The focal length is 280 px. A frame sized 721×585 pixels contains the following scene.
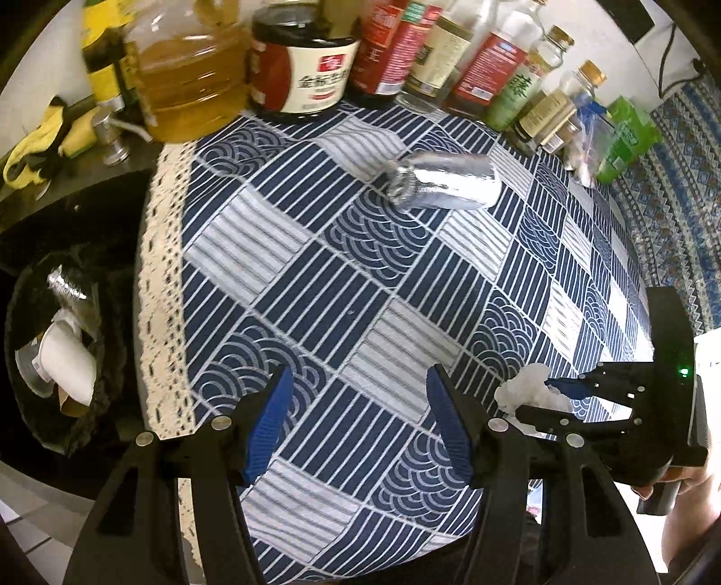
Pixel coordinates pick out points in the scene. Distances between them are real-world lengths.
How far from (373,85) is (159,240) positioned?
0.838 feet

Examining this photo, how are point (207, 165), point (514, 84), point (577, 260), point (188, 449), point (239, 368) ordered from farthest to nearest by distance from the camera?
1. point (577, 260)
2. point (514, 84)
3. point (207, 165)
4. point (239, 368)
5. point (188, 449)

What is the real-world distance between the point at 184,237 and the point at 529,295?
0.325m

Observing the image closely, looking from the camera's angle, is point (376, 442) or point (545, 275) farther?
point (545, 275)

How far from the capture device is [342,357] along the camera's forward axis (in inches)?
7.56

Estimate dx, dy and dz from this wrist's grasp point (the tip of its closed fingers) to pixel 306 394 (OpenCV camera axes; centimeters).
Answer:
(-3.7, 2.9, 4.8)

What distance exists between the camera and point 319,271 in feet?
0.667

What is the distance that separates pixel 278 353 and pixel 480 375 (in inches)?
6.46

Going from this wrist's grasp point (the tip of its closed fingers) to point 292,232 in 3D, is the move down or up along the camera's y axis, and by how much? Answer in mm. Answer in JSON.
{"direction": "up", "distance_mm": 87}

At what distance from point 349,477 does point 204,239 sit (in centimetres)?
20.5

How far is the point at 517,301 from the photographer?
249mm

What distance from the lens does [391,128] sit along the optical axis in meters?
0.263

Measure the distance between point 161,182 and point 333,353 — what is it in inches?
8.30

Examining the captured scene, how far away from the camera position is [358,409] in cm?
18.5

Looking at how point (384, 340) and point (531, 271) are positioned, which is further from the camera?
point (531, 271)

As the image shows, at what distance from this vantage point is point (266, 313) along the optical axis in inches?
7.29

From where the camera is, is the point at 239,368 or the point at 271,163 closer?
the point at 239,368

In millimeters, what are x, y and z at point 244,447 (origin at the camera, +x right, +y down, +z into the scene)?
(-33, 42, 66)

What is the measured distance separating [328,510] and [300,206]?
0.772 feet

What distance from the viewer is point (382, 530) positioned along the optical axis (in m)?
0.161

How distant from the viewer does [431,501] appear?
177mm

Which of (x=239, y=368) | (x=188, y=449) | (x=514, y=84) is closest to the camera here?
(x=188, y=449)

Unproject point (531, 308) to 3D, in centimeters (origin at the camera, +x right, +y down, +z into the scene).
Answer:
(17.6, 0.9, 25.1)

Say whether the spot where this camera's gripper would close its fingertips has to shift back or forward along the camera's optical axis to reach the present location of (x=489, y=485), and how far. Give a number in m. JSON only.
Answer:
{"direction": "back", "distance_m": 0.079}

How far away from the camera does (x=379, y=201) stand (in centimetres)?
23.3

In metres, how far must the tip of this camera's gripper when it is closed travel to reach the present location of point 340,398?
0.065

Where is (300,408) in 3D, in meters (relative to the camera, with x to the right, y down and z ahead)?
(-0.042, 0.073, 0.175)
